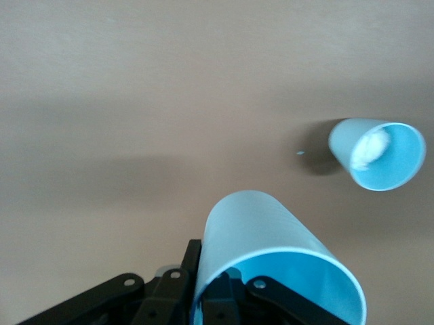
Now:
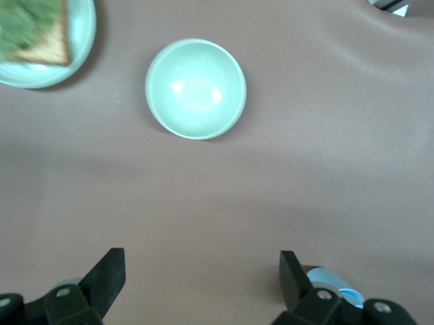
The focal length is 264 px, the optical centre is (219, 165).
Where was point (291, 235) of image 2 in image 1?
[304, 79]
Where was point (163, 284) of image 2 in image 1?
[151, 182]
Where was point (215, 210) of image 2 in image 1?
[186, 67]
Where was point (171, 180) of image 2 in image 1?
[111, 36]
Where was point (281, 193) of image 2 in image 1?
[274, 16]
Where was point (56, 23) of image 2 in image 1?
out of view
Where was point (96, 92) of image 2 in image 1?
out of view
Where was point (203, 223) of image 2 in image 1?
[174, 89]
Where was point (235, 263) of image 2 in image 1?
[234, 137]
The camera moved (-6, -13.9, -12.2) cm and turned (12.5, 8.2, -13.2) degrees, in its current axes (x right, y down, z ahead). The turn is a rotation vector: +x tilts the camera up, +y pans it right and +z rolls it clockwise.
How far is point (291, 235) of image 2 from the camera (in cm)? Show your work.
Same point in image 1: (304, 79)
Lens distortion: small
Without the rotation = (304, 79) rotated by (-12.5, -8.2, 13.2) degrees = (271, 157)
Shift in y = 157 - 235 = -78 px
Pixels from centre = 157 - 165 = -8 px
Depth = (focal length * move down - pixels from centre * move ahead) / shift = (264 * (-13.9) - (-8) * (-12.2)) / (-78) = (-3669.6 - 97.6) / (-78) = -3767.2 / (-78) = 48.3 cm
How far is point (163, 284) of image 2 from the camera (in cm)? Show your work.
Same point in image 1: (151, 182)
Lens distortion: small
Without the rotation = (151, 182) rotated by (-12.5, -8.2, 13.2) degrees = (97, 221)
Shift in x = 97 - 163 = -66 px
Pixels from centre = 97 - 219 = -122 px
Depth = (focal length * move right - pixels from centre * move ahead) / shift = (264 * (-6) - (-122) * (-12.2)) / (-66) = (-1584 - 1488.4) / (-66) = -3072.4 / (-66) = 46.6 cm
